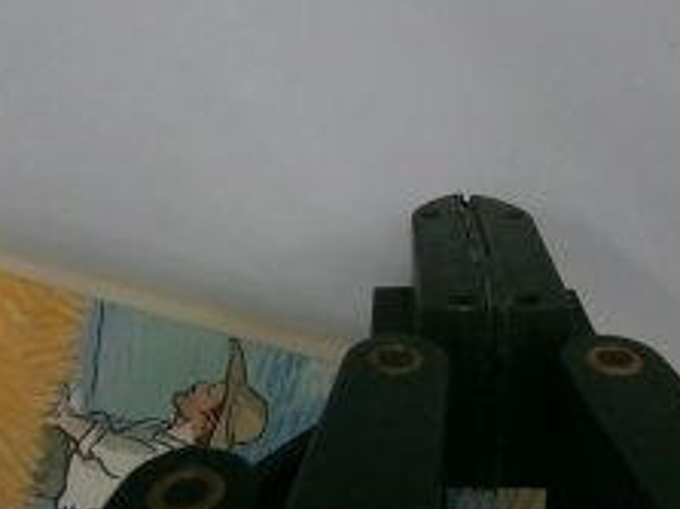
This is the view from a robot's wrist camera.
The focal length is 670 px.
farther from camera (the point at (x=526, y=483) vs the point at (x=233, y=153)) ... The point at (x=233, y=153)
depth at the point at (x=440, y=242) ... 3.4 in
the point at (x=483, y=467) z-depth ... 3.1 in
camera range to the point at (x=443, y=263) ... 3.3 in
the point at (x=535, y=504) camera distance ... 3.3 in
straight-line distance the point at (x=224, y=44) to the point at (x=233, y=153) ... 0.9 in
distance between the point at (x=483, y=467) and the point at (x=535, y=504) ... 0.5 in
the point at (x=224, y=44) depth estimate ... 5.1 in
